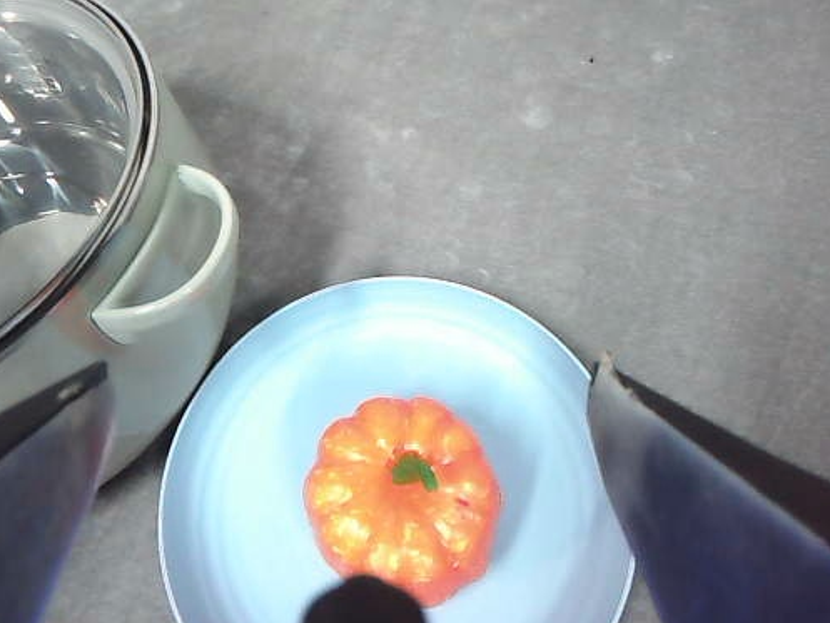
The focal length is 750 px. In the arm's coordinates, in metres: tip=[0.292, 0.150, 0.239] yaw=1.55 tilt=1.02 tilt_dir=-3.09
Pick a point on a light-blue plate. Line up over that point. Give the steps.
Light-blue plate: pixel (258, 441)
Where the gripper would land: (402, 611)
Gap right in the picture ≈ -0.068 m
Gap up in the picture ≈ 0.079 m
Picture right, in the arm's axes = (cos(yaw), sin(yaw)) = (cos(1.55), sin(1.55)) = (0.021, 1.000)
Picture up, in the arm's axes = (-sin(yaw), cos(yaw)) = (-1.000, 0.021)
Move = gap right × picture right + gap up × picture up = -0.068 × (0.021, 1.000) + 0.079 × (-1.000, 0.021) = (-0.080, -0.066) m
New position = tip + move = (0.292, 0.150) + (-0.080, -0.066) = (0.212, 0.084) m
Distance to move = √((-0.080)² + (-0.066)²) = 0.104 m
Lined up before moving (within 0.02 m)? 0.104 ≥ 0.02, so no
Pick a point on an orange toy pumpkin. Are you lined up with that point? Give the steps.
Orange toy pumpkin: pixel (401, 508)
Where the gripper would land: (402, 611)
Gap right in the picture ≈ 0.002 m
Gap up in the picture ≈ 0.029 m
Picture right, in the arm's axes = (cos(yaw), sin(yaw)) = (cos(1.55), sin(1.55)) = (0.021, 1.000)
Picture up, in the arm's axes = (-sin(yaw), cos(yaw)) = (-1.000, 0.021)
Move = gap right × picture right + gap up × picture up = 0.002 × (0.021, 1.000) + 0.029 × (-1.000, 0.021) = (-0.029, 0.003) m
New position = tip + move = (0.292, 0.150) + (-0.029, 0.003) = (0.263, 0.153) m
Distance to move = √((-0.029)² + 0.003²) = 0.029 m
Lined up (within 0.02 m)? 0.029 ≥ 0.02, so no
